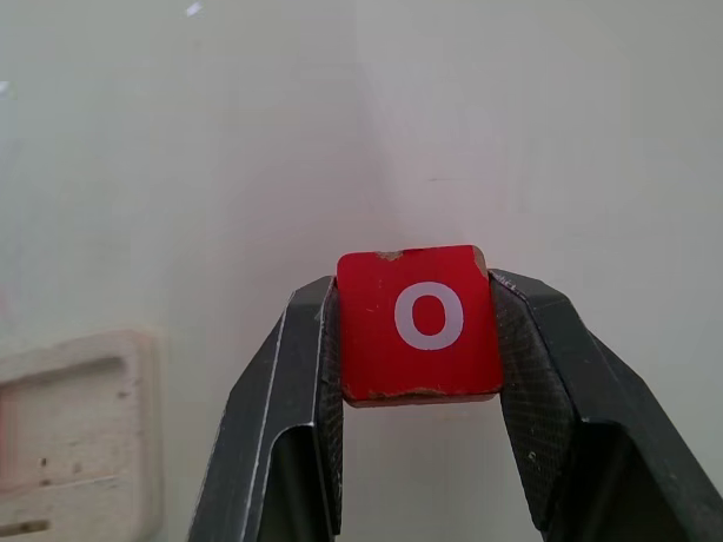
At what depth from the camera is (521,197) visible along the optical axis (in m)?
0.13

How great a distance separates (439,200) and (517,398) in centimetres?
6.8

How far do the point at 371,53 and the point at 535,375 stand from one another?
0.409 ft

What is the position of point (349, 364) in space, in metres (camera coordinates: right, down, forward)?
(-0.002, 0.019, 0.093)

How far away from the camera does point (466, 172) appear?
136 millimetres

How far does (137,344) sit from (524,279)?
0.367 ft

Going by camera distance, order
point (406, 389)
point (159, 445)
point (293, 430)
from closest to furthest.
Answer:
point (293, 430)
point (406, 389)
point (159, 445)

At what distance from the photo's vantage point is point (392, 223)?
13.5cm

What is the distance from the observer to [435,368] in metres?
0.09

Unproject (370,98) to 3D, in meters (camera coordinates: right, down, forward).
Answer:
(0.003, -0.056, 0.151)

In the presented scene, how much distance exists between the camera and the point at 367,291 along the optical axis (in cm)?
9.9

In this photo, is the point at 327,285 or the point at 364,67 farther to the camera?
the point at 364,67

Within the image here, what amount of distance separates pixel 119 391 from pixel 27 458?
3.6cm

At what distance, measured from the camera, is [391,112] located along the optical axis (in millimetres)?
148

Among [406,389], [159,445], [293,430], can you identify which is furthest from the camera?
[159,445]

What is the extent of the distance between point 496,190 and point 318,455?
0.308 feet

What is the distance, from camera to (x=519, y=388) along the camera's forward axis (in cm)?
7.9

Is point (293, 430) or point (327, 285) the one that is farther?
point (327, 285)

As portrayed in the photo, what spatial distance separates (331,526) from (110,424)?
0.10 metres

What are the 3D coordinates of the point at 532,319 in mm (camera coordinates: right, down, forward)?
(27, 8, 74)

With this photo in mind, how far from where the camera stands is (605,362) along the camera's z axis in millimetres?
65

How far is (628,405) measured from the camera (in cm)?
6.1

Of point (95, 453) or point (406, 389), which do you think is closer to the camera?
point (406, 389)
